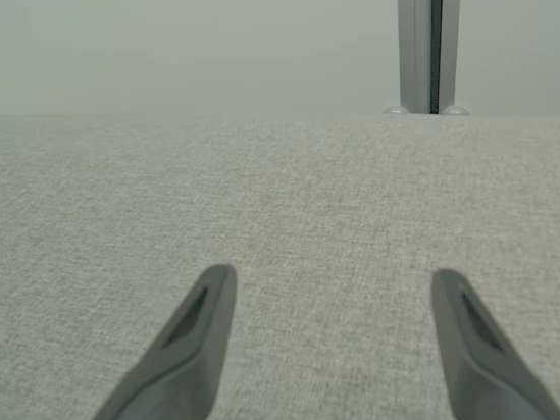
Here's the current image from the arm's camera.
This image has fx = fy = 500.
In this photo, of point (56, 350) and point (493, 42), the one closer to the camera is point (56, 350).
Point (252, 266) appears at a camera distance of 0.191m.
From the lens, point (269, 318) is about 0.166m away.
Point (537, 98) sits 0.532m from the camera.
Between point (214, 153) and point (548, 170), the one closer to the camera is point (548, 170).
